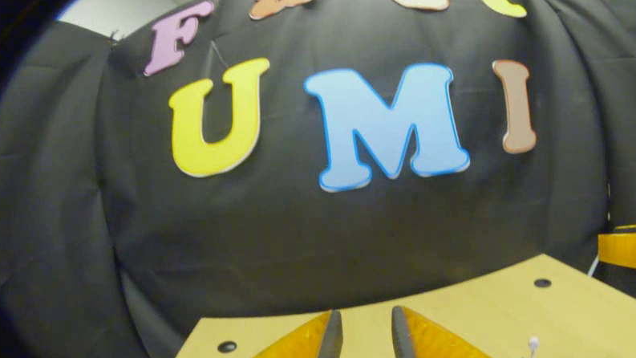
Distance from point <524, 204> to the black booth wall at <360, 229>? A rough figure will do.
45 cm.
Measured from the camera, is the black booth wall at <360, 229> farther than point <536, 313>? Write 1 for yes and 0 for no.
1
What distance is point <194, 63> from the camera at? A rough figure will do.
59 cm.
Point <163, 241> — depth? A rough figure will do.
63 cm.
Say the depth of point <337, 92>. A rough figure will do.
55 cm.
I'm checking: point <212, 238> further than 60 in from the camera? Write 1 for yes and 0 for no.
0
